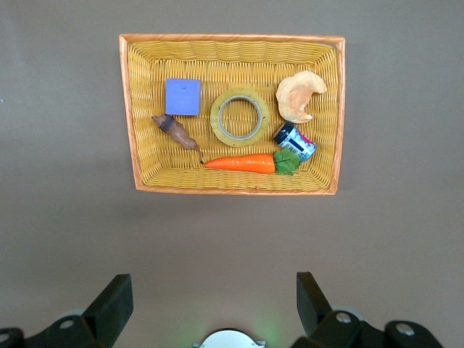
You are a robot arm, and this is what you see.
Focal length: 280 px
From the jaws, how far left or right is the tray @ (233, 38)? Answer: Right 1.3 cm
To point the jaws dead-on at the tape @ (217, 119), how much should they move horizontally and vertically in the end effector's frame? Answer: Left 1.5 cm, then up 12.1 cm
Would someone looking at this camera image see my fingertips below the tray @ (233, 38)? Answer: Yes
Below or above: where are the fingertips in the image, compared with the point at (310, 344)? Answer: Above
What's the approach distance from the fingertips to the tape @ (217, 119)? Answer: About 37.6 cm
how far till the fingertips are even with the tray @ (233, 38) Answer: About 34.6 cm
